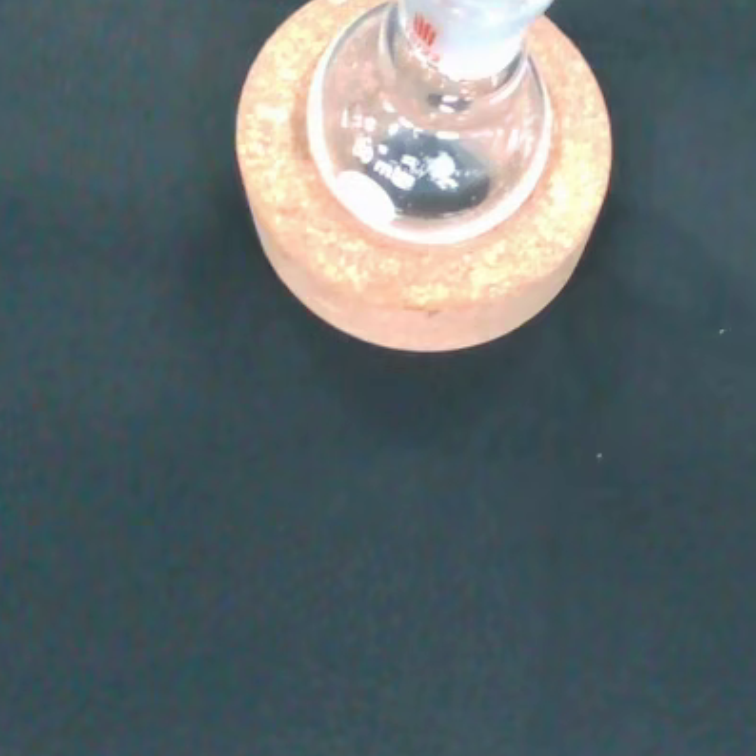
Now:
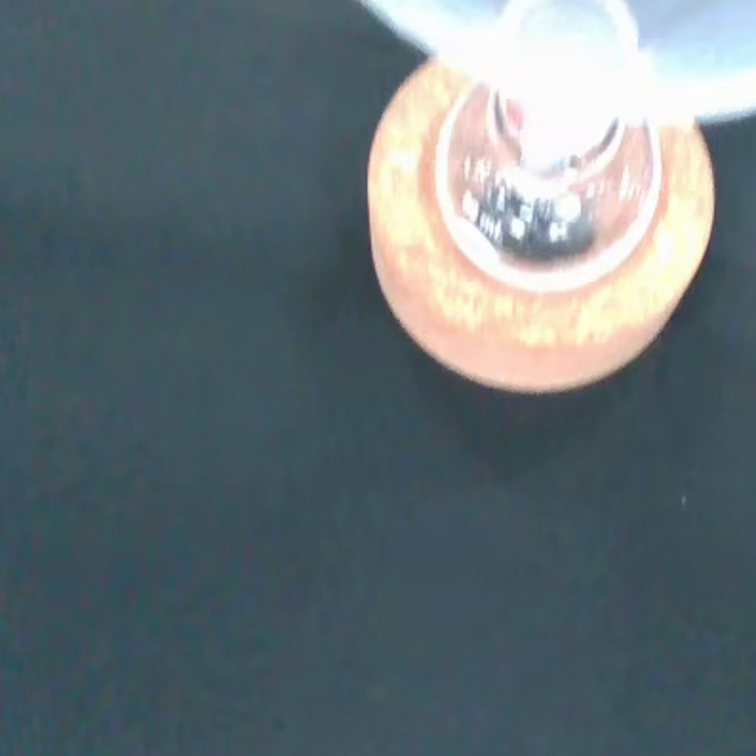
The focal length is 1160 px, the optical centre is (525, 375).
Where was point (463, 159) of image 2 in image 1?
[340, 107]
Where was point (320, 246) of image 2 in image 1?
[197, 210]
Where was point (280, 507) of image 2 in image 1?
[167, 489]
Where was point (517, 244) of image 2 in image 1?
[402, 198]
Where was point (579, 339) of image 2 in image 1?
[474, 295]
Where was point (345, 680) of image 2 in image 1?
[246, 667]
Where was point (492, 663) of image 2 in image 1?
[401, 638]
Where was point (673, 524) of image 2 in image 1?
[584, 483]
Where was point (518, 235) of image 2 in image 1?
[403, 187]
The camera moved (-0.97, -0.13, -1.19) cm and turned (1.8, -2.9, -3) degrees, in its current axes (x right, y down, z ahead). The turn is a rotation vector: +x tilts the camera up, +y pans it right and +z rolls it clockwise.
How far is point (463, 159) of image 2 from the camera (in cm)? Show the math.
Same point in image 1: (340, 107)
Lens distortion: small
Without the rotation = (340, 107) rotated by (-1.8, 2.9, 3) degrees = (414, 139)
Disparity in x = 414 - 463 = -49 px
Pixels from centre = 414 - 525 = -111 px
Depth = (focal length * move right - pixels from centre * move ahead) / disparity = (1160 * (-0.97) - (-111) * (-1.19)) / (-49) = (-1125.2 - 132.09) / (-49) = -1257.29 / (-49) = 25.7 cm
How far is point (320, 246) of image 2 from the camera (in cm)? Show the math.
Same point in image 1: (197, 210)
Lens distortion: small
Without the rotation = (197, 210) rotated by (-1.8, 2.9, 3) degrees = (269, 234)
Disparity in x = 269 - 320 = -51 px
Pixels from centre = 269 - 525 = -256 px
Depth = (focal length * move right - pixels from centre * move ahead) / disparity = (1160 * (-0.97) - (-256) * (-1.19)) / (-51) = (-1125.2 - 304.64) / (-51) = -1429.84 / (-51) = 28.0 cm
